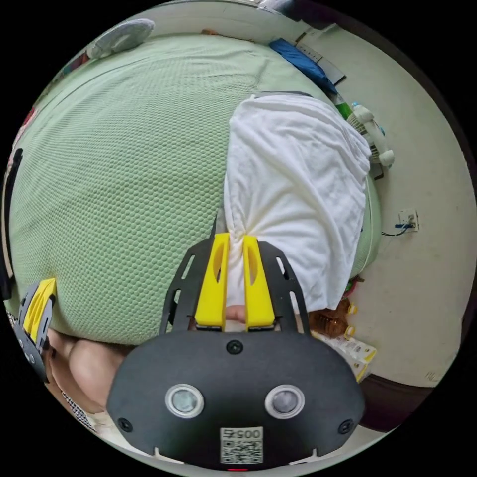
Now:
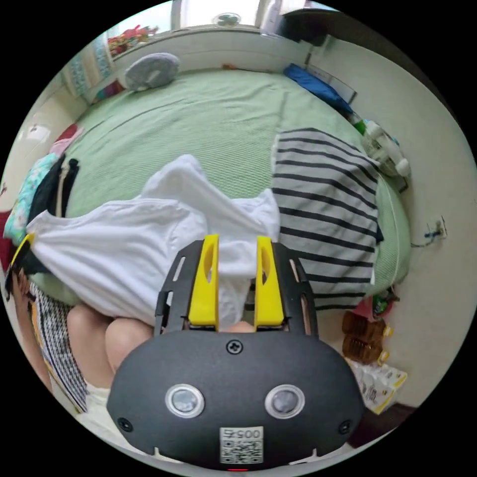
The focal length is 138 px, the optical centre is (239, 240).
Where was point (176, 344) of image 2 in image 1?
on the gripper
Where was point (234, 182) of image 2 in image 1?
[183, 149]
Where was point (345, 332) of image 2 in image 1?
hidden
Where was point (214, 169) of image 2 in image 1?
[157, 132]
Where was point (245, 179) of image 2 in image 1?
[199, 145]
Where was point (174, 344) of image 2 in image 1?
on the gripper
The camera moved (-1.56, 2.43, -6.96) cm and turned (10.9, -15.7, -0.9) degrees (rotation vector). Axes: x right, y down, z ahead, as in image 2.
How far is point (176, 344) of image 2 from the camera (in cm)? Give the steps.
In image 1: it moves with the camera, so can't triangulate
Depth by eye: about 4.3 cm
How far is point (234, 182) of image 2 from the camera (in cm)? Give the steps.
In image 1: (183, 149)
Lens distortion: too large to triangulate
Depth by eye: about 24.7 cm
